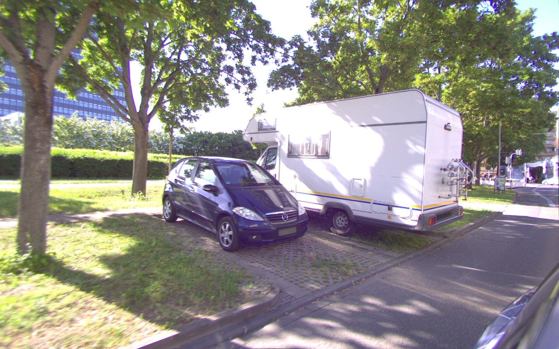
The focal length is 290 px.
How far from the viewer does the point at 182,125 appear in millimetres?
20182

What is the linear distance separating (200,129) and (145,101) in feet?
141

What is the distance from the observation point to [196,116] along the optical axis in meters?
19.3

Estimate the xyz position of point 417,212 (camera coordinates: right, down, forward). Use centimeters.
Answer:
(255, 71, 520)

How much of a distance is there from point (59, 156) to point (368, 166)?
18590 mm

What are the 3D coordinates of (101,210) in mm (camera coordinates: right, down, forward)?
(-4341, 959, 7204)

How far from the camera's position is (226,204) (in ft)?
16.7

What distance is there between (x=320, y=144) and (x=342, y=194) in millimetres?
1296

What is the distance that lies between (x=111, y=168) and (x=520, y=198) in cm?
2670

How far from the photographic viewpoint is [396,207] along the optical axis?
18.0 ft

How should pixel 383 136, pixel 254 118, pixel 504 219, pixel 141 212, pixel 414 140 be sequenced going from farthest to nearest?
pixel 504 219 > pixel 254 118 > pixel 141 212 > pixel 383 136 > pixel 414 140

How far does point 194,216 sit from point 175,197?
724mm

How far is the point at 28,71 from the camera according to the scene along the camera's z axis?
12.7 feet

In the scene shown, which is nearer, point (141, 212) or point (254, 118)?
point (141, 212)

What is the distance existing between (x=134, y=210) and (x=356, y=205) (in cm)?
548

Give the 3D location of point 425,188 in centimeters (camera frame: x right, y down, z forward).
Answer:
(266, 30, 513)

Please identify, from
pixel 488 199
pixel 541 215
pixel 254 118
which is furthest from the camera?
pixel 488 199

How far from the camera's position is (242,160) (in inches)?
254

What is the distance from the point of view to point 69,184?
517 inches

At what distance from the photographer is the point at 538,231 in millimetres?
7626

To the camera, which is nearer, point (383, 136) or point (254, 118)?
point (383, 136)

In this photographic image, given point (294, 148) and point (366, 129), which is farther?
point (294, 148)

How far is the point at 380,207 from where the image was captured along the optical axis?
570 cm
